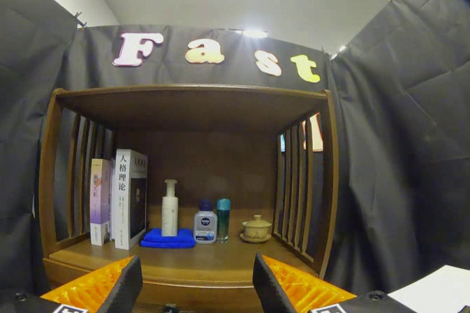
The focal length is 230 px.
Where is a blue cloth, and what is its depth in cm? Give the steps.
Pixel: (154, 240)
Edge pixels: (142, 238), (193, 238)
Apparent size = 193 - 142 = 51 px
Actual size ≈ 12.7 cm
Depth = focal length × actual size / apparent size = 230 × 12.7 / 51 = 57.3 cm
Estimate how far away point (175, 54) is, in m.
1.214
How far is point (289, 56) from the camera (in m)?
1.337
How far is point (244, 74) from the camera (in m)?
1.242
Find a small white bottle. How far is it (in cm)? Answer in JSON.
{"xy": [204, 219], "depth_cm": 58.2}
